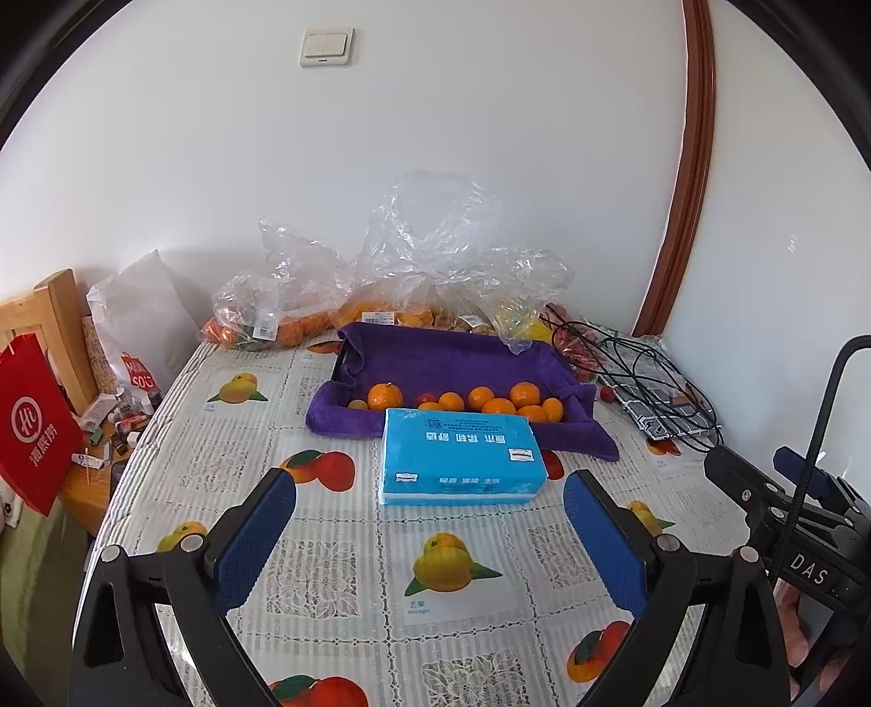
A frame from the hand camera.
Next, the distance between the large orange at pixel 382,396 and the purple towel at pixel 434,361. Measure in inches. About 6.1 in, straight-line.
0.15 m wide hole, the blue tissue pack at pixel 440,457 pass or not yes
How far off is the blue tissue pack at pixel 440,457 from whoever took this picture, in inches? It's about 11.5 in away.
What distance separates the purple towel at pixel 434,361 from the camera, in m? Looks like 0.519 m.
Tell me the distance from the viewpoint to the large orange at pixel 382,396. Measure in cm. It's about 38.3 cm away.
